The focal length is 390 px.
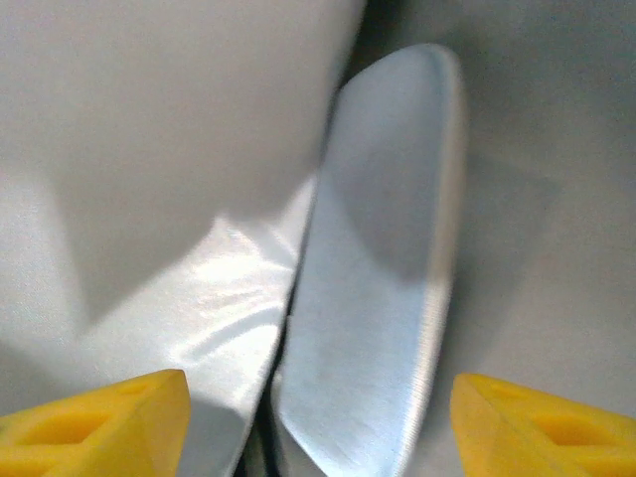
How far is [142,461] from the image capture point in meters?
0.072

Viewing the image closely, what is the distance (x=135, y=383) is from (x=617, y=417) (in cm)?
9.3

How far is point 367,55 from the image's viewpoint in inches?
7.87

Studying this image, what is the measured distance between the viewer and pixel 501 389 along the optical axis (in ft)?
0.263

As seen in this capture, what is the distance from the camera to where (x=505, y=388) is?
0.081 meters

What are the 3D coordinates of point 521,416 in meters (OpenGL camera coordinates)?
(0.036, -0.031, -0.069)

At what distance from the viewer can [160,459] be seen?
0.261ft

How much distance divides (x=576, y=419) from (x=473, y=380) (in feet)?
0.064

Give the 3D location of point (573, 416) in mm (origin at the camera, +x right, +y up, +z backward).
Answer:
(46, -31, -70)

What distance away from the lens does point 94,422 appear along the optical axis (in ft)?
0.232

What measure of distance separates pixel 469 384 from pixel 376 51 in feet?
0.556

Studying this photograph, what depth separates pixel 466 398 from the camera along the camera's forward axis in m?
0.084

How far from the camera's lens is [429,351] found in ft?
0.400

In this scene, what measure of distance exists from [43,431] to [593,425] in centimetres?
9.5

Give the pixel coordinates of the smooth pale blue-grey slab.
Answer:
[378, 279]
